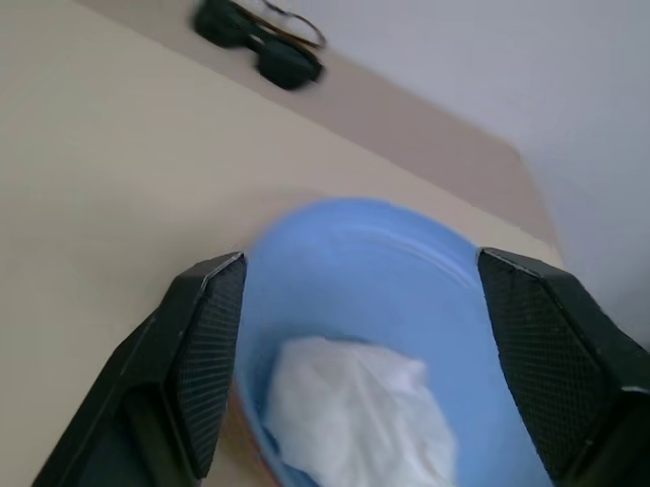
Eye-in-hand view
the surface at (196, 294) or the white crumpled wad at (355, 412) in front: the surface at (196, 294)
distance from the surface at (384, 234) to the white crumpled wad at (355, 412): 12.6 centimeters
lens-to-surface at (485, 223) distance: 37.9 centimeters
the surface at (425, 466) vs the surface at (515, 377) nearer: the surface at (515, 377)
